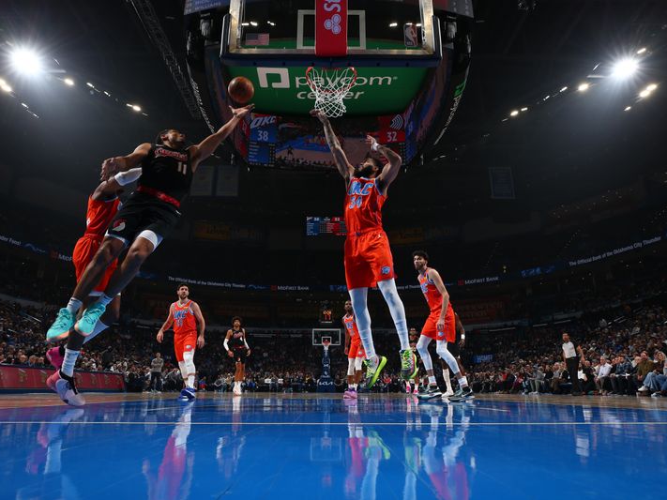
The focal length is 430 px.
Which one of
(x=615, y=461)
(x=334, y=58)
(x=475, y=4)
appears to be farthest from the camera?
(x=475, y=4)

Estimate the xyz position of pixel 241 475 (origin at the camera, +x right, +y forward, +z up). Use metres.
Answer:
(-0.28, 1.30, -0.68)

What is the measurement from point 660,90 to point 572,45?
28.2ft

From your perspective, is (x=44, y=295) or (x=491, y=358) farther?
(x=491, y=358)

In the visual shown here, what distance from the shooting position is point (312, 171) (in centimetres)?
1305

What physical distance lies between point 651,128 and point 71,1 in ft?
89.6

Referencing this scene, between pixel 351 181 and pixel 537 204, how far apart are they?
98.6ft

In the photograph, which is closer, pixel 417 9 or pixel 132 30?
pixel 417 9

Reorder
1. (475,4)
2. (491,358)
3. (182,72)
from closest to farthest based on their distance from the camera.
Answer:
(475,4), (182,72), (491,358)

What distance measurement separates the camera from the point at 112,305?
4.74 metres

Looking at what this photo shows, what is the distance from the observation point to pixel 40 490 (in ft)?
3.51

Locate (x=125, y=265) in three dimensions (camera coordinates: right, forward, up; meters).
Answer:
(-1.75, 3.63, -0.13)

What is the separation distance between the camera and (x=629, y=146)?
25527mm

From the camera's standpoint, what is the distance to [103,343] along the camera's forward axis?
24.1 meters

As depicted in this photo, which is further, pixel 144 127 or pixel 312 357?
pixel 312 357

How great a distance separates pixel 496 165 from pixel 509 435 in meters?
26.0

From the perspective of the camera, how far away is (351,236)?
5060 millimetres

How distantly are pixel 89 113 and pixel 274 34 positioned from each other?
16.6 meters

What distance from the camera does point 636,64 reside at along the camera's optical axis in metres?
16.1

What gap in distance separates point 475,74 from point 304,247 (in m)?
21.1

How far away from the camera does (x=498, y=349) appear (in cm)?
2971

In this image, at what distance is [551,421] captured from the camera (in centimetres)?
321

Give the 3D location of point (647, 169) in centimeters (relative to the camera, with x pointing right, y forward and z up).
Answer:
(1936, 2690, 497)
